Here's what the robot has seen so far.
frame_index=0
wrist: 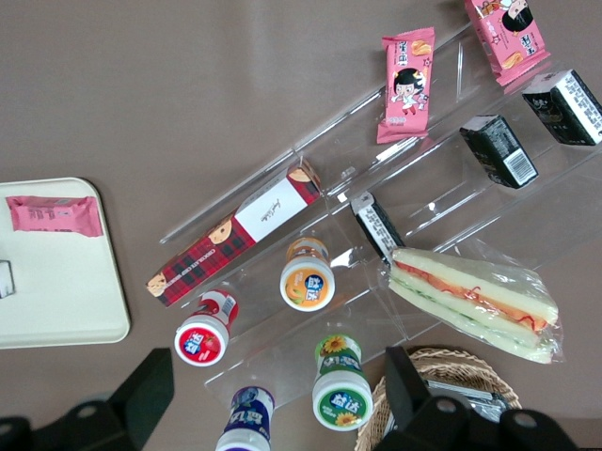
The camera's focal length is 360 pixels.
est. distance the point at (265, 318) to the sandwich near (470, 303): 312 millimetres
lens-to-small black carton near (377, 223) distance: 369 millimetres
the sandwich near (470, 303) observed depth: 312 millimetres
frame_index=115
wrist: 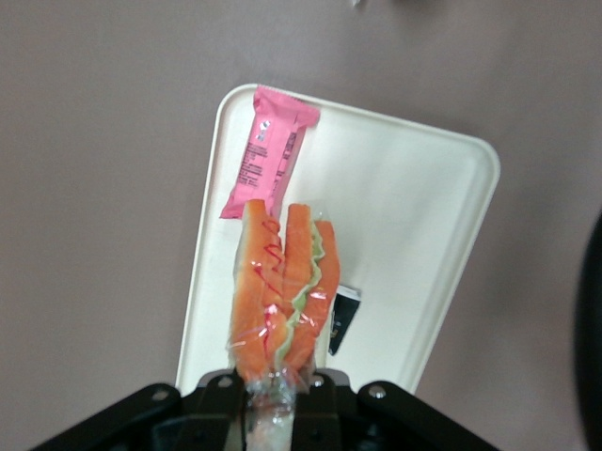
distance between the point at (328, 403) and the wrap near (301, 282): 57 millimetres
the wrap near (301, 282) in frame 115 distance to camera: 148 millimetres
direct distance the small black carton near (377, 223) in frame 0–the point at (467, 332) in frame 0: 130 millimetres
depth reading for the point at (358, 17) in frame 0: 448 millimetres
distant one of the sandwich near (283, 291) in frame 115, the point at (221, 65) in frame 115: the point at (221, 65) in frame 115
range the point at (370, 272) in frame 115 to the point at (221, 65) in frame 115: 247 millimetres
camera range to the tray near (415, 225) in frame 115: 364 millimetres
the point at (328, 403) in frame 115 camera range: 97 millimetres
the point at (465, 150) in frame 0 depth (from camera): 485 millimetres
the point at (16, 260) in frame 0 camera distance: 553 millimetres
